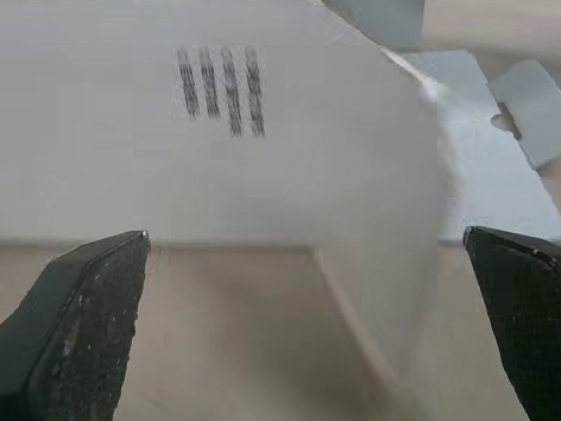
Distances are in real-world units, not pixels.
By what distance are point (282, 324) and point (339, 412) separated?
0.03 meters

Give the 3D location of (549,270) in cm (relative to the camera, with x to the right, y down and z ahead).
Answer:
(4.2, 0.9, 7.1)

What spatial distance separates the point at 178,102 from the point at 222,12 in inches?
0.95

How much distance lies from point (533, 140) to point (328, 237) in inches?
3.69

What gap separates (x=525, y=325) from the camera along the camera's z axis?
0.253 feet

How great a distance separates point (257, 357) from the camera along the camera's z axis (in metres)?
0.11

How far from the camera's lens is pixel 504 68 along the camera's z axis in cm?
20.4

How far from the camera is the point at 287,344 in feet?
0.38

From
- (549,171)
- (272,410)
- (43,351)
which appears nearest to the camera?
(43,351)

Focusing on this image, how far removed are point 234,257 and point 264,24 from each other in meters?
0.07

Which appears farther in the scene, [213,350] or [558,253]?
[213,350]

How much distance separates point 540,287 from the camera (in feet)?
0.24

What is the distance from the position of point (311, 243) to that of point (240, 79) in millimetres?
50

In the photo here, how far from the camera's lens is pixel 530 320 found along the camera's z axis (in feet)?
0.25

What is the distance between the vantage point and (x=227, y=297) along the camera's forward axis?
0.13 m

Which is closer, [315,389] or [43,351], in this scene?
[43,351]

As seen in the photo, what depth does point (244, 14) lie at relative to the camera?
0.332 ft

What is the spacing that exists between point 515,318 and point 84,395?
0.234 ft

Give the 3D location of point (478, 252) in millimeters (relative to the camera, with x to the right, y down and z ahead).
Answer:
(41, 9, 96)

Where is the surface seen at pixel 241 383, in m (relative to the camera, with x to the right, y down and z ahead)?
(-0.009, 0.041, 0.109)

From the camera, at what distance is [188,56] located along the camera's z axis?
0.354 feet

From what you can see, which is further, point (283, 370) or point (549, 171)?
point (549, 171)

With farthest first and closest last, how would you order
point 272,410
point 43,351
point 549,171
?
point 549,171 > point 272,410 > point 43,351
